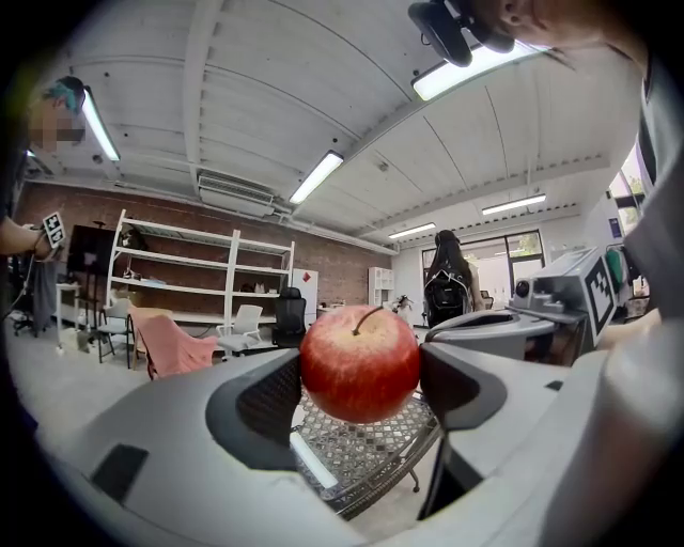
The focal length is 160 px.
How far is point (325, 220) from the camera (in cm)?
357.7
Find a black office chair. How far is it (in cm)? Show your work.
Pixel: (289, 316)
Opposite edges: (276, 317), (304, 318)
Apparent size = sqrt((304 - 276)^2 + (318 - 317)^2) = 28 px
Physical size ≈ 37.9 cm
Distance from the camera = focal length * physical size / apparent size = 160 * 37.9 / 28 = 216.6 cm
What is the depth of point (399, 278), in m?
5.081
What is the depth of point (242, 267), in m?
2.039
